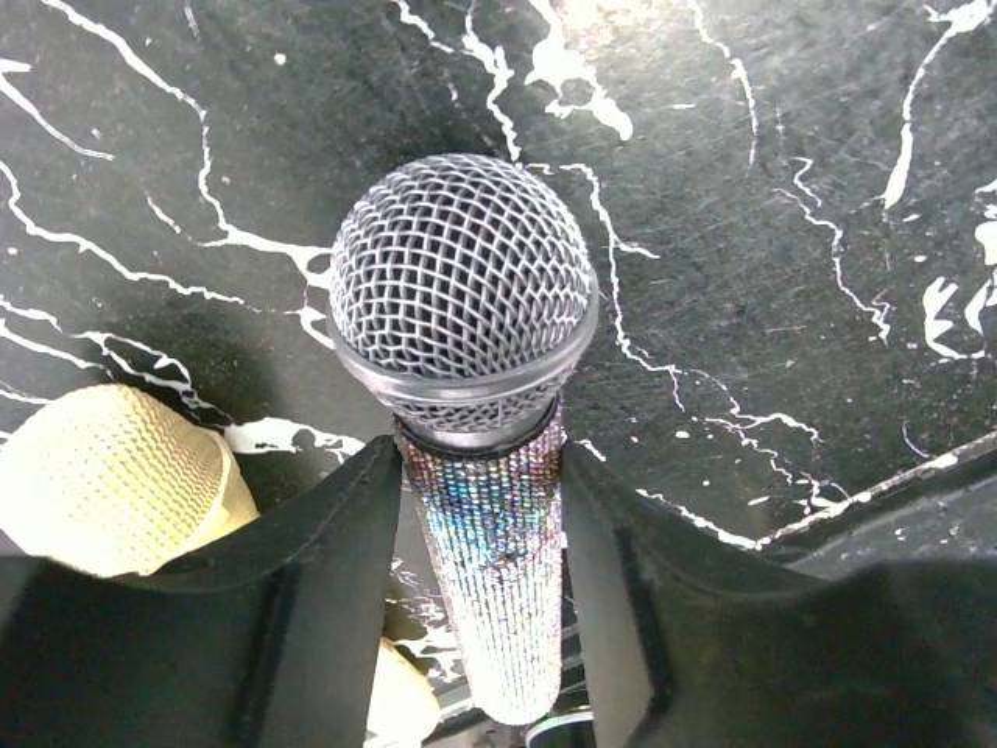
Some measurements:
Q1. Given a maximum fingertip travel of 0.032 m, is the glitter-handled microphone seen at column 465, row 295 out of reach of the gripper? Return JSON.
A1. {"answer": true}

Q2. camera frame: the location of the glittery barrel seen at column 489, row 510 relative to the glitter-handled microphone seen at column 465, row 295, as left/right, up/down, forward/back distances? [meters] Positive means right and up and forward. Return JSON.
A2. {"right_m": 0.004, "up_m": -0.043, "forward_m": 0.036}

